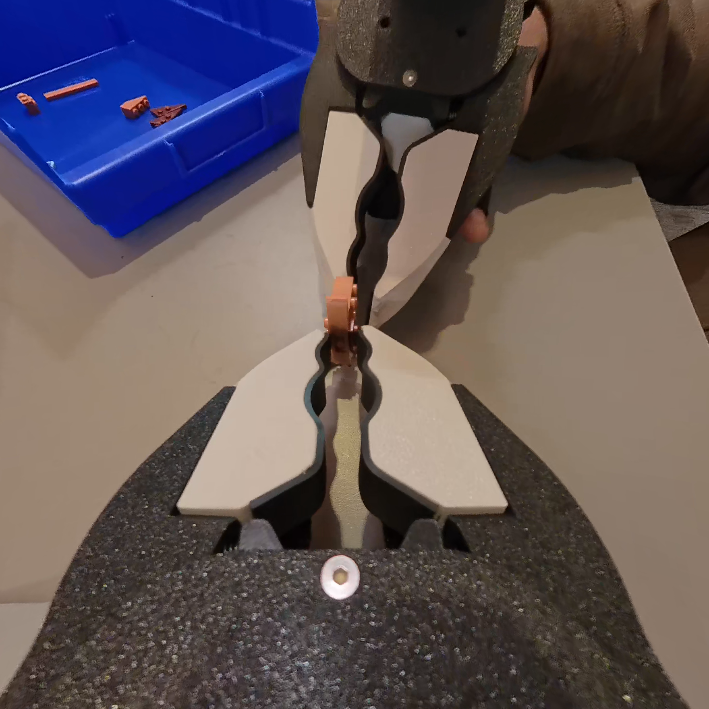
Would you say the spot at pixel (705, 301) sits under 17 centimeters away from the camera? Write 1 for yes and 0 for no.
0
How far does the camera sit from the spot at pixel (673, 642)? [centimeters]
12.9 centimeters
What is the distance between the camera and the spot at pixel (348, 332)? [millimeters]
133 millimeters
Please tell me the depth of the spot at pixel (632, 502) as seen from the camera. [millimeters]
152 millimeters
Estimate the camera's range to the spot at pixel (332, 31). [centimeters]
13.8 centimeters
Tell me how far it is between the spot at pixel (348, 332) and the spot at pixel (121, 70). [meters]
0.415 meters
